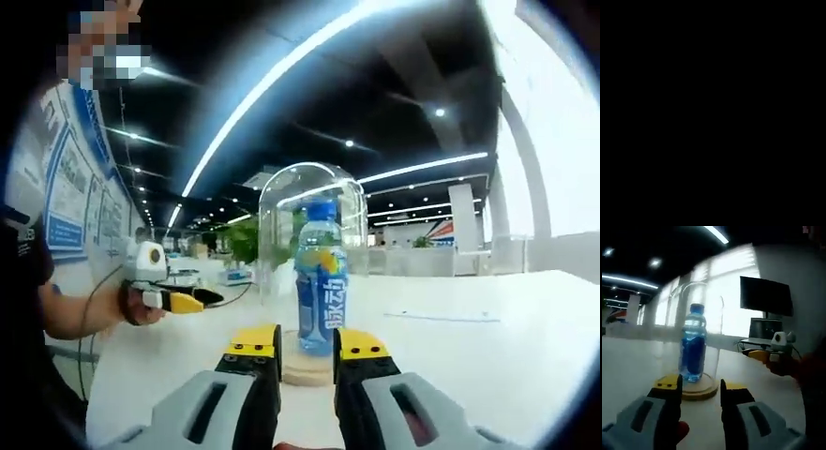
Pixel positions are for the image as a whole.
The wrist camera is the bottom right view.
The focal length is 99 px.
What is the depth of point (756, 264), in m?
1.171
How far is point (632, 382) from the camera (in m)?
0.185
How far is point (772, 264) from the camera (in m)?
0.959
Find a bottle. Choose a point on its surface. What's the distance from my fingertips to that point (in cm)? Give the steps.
Where the fingertips would meet: pixel (701, 372), depth: about 12.4 cm
Bottle: pixel (693, 348), depth: about 24.2 cm
Forward = object depth - fingertip depth = 24.2 - 12.4 = 11.8 cm
Right of the fingertips: about -2.3 cm
Down from the fingertips: about -1.5 cm
Straight-line distance = sqrt(forward^2 + right^2 + down^2) = sqrt(11.8^2 + (-2.3)^2 + (-1.5)^2) = 12.1 cm
